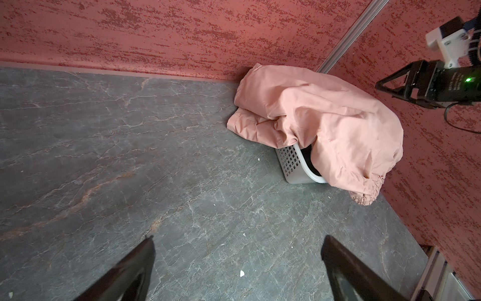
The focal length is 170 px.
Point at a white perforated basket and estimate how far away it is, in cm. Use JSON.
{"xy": [298, 173], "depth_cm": 40.0}
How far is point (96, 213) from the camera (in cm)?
26.1
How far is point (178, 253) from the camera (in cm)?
27.7
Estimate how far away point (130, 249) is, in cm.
25.5
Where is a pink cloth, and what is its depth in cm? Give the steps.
Location: (296, 104)
Opposite edges: (242, 79), (393, 165)
Apparent span = √((393 − 242)² + (165 − 79)²) = 174 px
Physical span ≈ 42.9 cm
Depth = focal length × physical span / apparent span = 170 × 42.9 / 174 = 41.9 cm
